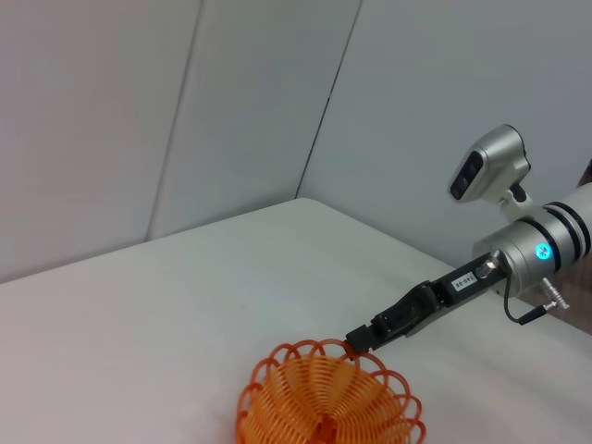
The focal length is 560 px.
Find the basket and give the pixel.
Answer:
[324,403]

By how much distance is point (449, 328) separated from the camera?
2.351ft

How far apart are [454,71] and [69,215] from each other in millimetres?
606

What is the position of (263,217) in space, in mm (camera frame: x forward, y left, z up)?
(867, 42, 10)

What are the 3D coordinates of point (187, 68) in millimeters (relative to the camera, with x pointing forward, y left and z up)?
(625, 113, 172)

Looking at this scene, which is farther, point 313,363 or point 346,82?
point 346,82

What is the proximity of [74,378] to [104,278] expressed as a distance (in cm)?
15.3

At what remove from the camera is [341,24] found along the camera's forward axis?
904mm

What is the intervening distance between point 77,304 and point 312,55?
0.525 meters

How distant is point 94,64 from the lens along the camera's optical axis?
515mm

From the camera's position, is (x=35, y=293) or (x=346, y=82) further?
(x=346, y=82)

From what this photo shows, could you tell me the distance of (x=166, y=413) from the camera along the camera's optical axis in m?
0.439

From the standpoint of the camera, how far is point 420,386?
0.578 m

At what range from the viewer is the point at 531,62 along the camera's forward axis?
32.26 inches

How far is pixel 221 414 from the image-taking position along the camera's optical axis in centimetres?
45.4

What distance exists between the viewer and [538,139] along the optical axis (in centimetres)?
83.6

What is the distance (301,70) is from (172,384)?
21.33 inches

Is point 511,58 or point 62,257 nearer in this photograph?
point 62,257
